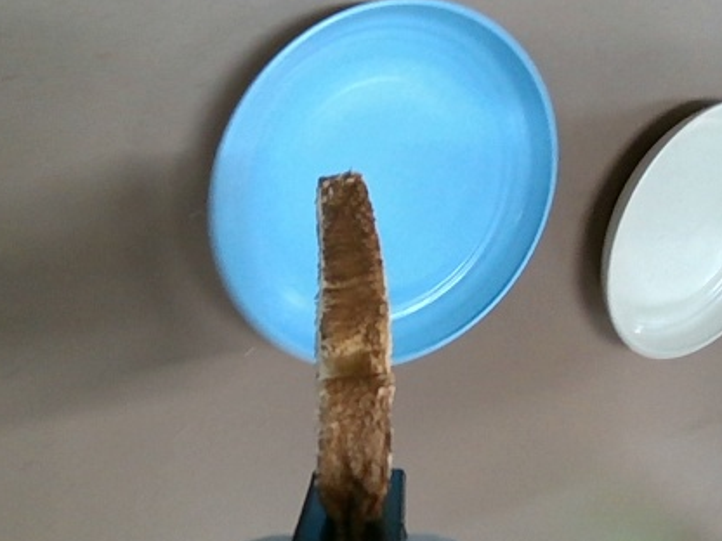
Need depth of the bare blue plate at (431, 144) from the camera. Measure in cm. That's 37.0 cm.
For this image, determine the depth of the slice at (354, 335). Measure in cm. Roughly 14.1 cm.
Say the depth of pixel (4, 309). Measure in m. Somewhere near 0.317 m.
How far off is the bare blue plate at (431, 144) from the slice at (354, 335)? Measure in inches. Roughly 9.7 in.
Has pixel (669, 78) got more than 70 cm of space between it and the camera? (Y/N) N
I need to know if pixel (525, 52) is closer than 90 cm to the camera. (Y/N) Y
